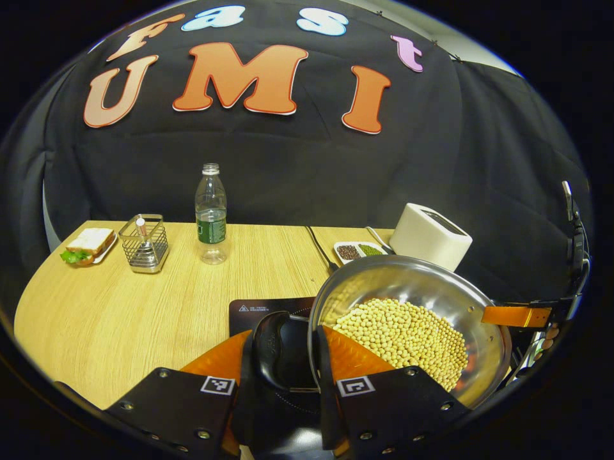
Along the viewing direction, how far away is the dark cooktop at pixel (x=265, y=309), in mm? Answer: 262
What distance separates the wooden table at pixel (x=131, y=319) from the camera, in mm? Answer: 213
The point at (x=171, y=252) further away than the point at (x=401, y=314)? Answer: Yes.
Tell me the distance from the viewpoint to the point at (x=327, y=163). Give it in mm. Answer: 627
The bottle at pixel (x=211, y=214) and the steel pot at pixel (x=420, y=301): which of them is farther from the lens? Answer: bottle
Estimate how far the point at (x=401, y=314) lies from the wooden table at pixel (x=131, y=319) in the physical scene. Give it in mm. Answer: 422
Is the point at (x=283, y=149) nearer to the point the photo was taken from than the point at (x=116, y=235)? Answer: No.
